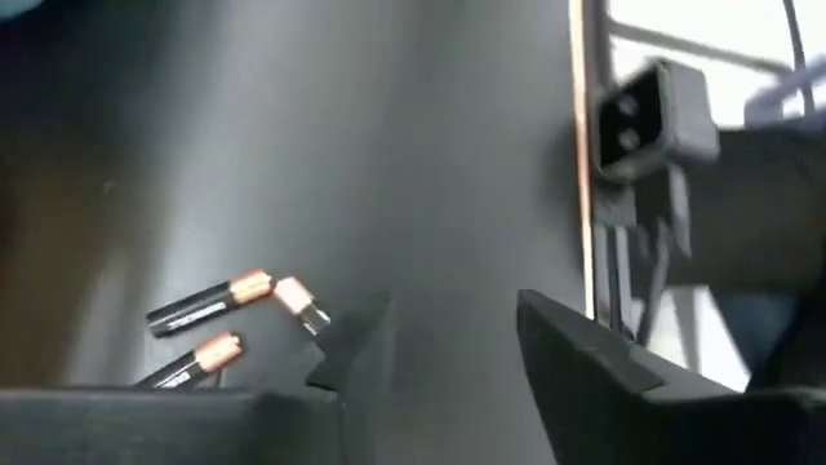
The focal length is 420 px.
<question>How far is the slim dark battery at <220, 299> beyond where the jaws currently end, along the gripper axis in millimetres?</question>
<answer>48</answer>
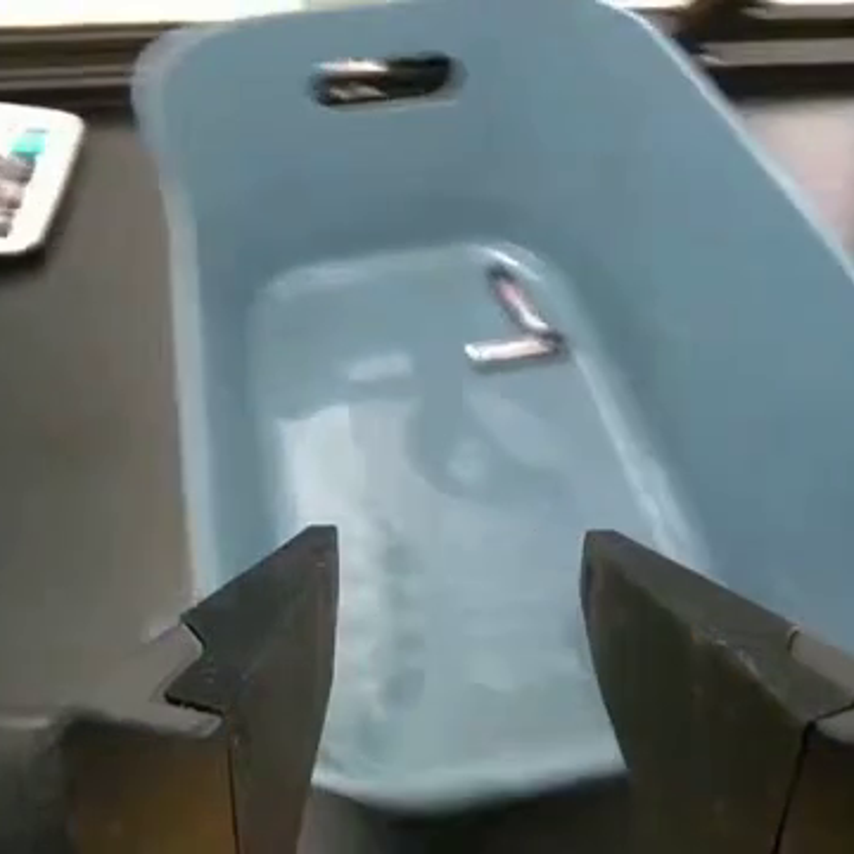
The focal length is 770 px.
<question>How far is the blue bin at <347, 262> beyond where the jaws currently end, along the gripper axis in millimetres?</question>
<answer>285</answer>
